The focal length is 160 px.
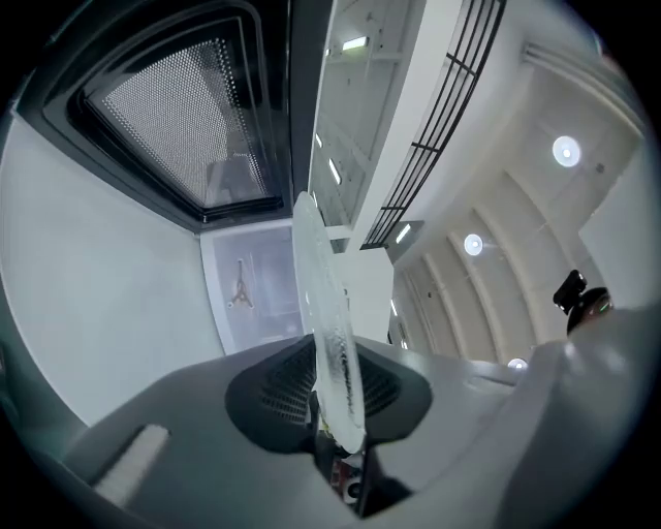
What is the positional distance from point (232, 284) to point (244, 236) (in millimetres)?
110

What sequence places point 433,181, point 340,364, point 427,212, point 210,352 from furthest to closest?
point 427,212
point 433,181
point 210,352
point 340,364

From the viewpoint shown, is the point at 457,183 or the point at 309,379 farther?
the point at 457,183

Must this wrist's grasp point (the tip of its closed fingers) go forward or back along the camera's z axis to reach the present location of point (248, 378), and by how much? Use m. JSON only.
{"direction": "back", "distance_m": 0.051}

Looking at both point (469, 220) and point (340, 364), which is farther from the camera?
point (469, 220)

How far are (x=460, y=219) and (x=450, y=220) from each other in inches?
13.81

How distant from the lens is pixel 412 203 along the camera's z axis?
3.318 meters

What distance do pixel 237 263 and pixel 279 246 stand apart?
0.102 meters

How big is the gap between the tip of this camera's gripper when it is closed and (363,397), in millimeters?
45

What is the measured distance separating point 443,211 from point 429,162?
1880 mm

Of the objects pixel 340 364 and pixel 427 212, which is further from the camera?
pixel 427 212

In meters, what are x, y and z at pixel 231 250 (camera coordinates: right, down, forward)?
(-0.206, -0.029, 0.307)

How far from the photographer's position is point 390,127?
1634mm

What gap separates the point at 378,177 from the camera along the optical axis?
234.1 cm

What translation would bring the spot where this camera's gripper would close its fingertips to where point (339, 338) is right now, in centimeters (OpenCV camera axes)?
(0.0, -0.5, -1.4)

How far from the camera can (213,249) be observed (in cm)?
29.1

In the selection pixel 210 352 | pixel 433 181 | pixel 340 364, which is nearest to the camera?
pixel 340 364

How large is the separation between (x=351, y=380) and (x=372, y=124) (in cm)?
320.0

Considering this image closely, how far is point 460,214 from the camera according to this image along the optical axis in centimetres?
365.5

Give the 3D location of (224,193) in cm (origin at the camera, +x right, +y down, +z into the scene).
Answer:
(-15.5, -10.6, 20.0)

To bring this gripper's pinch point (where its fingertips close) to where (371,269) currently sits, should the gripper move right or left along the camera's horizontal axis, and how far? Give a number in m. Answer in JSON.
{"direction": "right", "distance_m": 1.147}

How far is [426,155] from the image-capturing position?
2.192 meters

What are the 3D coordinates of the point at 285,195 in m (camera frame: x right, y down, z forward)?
(-0.066, -0.108, 0.231)

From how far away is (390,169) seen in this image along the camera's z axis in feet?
7.328

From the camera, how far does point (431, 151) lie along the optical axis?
2.111 m

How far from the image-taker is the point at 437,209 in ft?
11.954

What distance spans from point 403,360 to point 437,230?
539.8 centimetres
